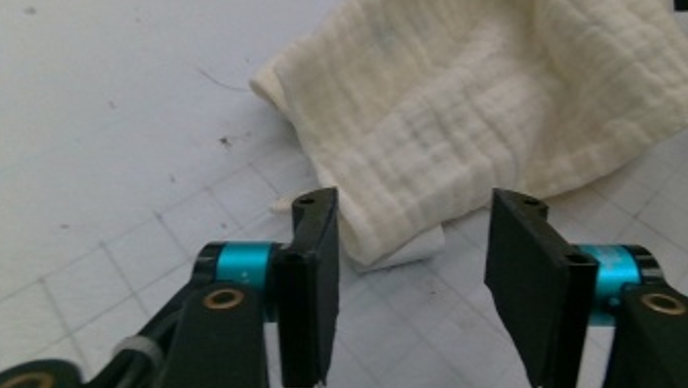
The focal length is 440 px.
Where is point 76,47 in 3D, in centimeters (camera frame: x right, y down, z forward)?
(-13.5, -7.4, 23.2)

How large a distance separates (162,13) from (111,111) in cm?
8.5

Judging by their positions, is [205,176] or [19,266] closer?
[19,266]

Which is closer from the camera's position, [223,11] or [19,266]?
[19,266]

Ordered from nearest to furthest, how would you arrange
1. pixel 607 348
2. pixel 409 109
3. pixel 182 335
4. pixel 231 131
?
1. pixel 182 335
2. pixel 607 348
3. pixel 409 109
4. pixel 231 131

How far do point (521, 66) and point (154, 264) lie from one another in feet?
0.490

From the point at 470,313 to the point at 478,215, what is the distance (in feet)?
0.139

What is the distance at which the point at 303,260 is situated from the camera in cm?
7.3

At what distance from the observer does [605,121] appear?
151 millimetres

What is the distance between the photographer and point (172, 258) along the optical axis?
15.2 centimetres

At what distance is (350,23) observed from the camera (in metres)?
0.164

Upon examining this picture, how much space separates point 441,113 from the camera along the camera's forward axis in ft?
0.515

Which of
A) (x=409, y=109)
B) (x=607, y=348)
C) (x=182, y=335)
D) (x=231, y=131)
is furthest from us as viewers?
(x=231, y=131)

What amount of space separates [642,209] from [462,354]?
4.04 inches

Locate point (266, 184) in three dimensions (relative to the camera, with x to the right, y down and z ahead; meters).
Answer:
(-0.030, -0.004, 0.175)

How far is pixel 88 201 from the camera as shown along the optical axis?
0.550 ft

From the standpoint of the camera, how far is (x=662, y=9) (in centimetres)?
14.5

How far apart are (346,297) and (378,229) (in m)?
0.024

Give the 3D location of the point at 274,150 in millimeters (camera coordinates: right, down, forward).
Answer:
(-29, -18, 188)

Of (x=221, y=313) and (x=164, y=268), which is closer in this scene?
(x=221, y=313)

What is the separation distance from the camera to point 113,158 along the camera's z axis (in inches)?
7.18

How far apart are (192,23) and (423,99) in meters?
0.156

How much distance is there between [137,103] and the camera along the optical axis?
20.5cm
